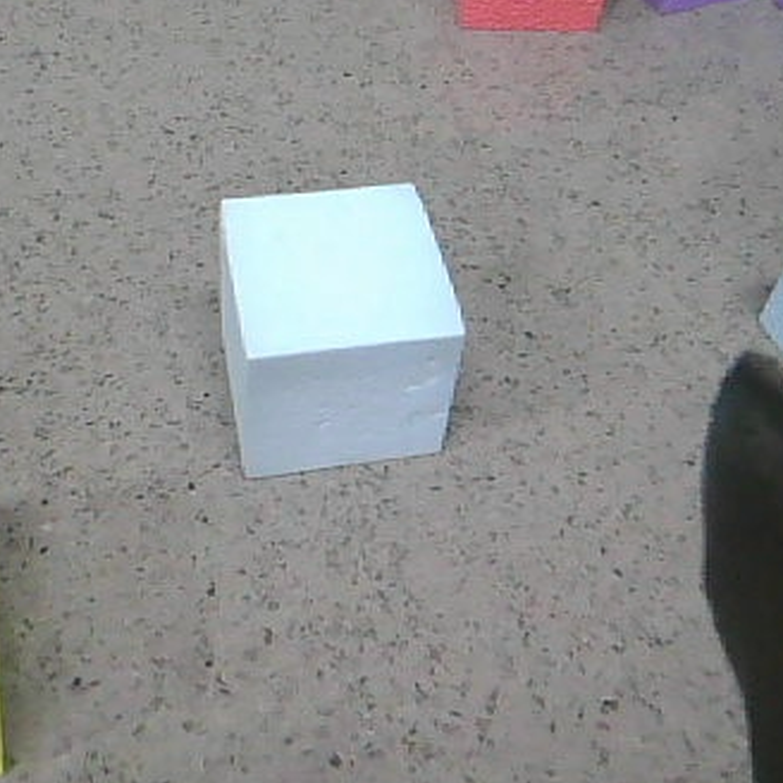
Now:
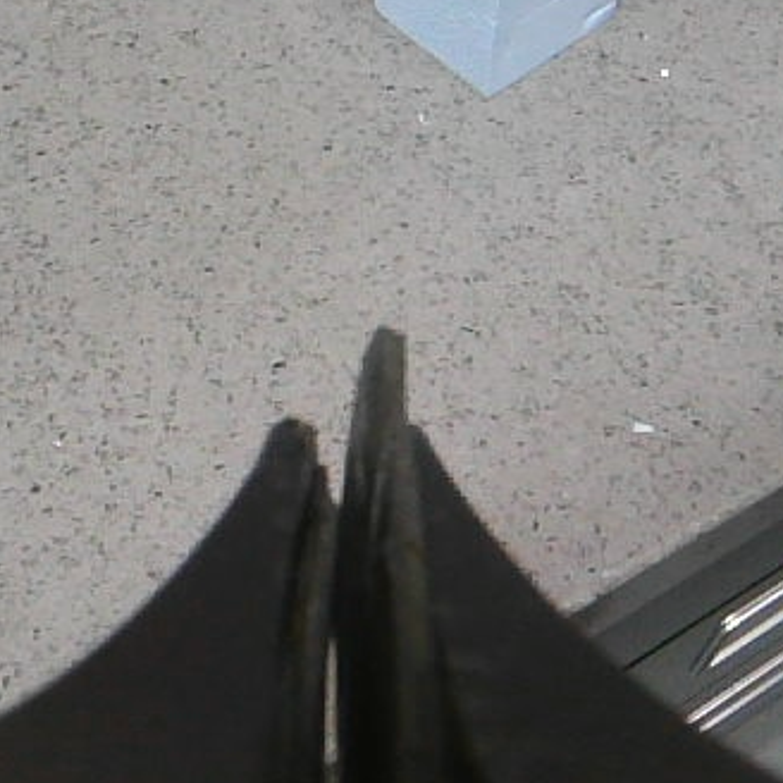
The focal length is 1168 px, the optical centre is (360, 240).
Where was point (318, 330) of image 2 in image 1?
[658, 676]
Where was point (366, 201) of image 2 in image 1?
hidden
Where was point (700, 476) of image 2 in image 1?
out of view
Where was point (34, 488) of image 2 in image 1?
[334, 757]
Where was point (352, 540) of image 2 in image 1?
on the gripper
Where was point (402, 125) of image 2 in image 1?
hidden
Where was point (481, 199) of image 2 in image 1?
out of view
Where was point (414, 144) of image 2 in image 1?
out of view
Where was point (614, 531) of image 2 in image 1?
out of view
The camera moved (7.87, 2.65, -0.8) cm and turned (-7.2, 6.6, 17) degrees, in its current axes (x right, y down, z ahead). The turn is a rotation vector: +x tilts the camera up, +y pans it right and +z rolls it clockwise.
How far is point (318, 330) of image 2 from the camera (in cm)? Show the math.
In image 1: (658, 676)
Lens distortion: small
Without the rotation = (658, 676) rotated by (7.2, -6.6, -17) degrees = (598, 429)
Shift in x = 598 - 318 = 280 px
Pixels from centre = 598 - 360 = 238 px
Depth = (focal length * move right - pixels from centre * move ahead) / shift = (1168 * 7.87 - 238 * (-0.8)) / 280 = (9192.16 - (-190.4)) / 280 = 9382.56 / 280 = 33.5 cm
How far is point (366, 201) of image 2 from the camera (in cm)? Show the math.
In image 1: hidden, so can't triangulate
Depth by eye ≈ 36.8 cm
